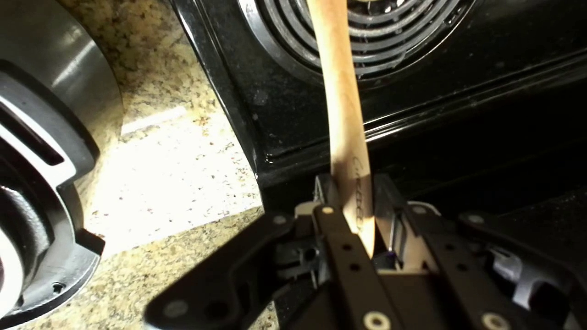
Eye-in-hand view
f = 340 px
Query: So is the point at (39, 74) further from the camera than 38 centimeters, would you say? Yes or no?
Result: no
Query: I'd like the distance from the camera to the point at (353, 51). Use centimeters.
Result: It's 30.8 centimeters away.
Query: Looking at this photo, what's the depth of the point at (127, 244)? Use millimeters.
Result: 495 millimeters from the camera.
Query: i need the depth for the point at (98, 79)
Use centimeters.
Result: 27.3 centimeters from the camera.
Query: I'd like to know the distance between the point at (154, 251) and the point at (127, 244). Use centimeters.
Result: 4.5 centimeters or so.
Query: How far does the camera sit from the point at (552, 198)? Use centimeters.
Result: 26.8 centimeters or so.
